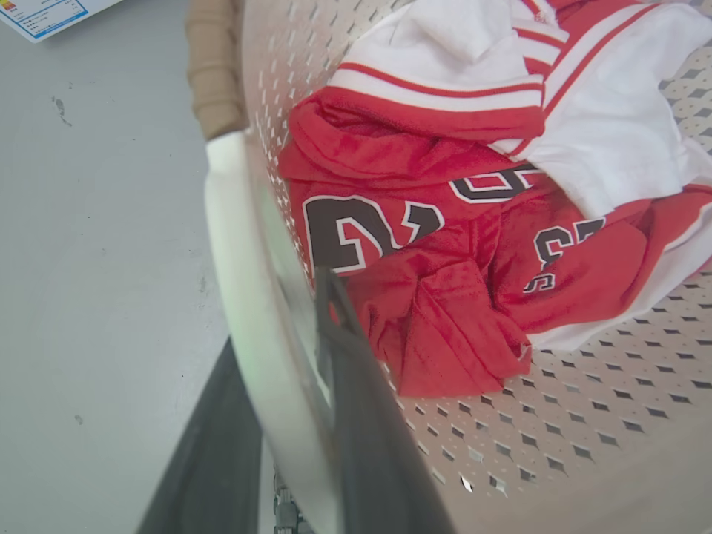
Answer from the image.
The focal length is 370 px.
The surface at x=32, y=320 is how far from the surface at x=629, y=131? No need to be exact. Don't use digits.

sixty-three centimetres

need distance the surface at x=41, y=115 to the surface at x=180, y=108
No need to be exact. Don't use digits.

eighteen centimetres

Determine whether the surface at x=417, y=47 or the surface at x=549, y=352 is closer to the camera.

the surface at x=417, y=47

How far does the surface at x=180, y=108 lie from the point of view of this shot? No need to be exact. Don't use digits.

forty-three centimetres

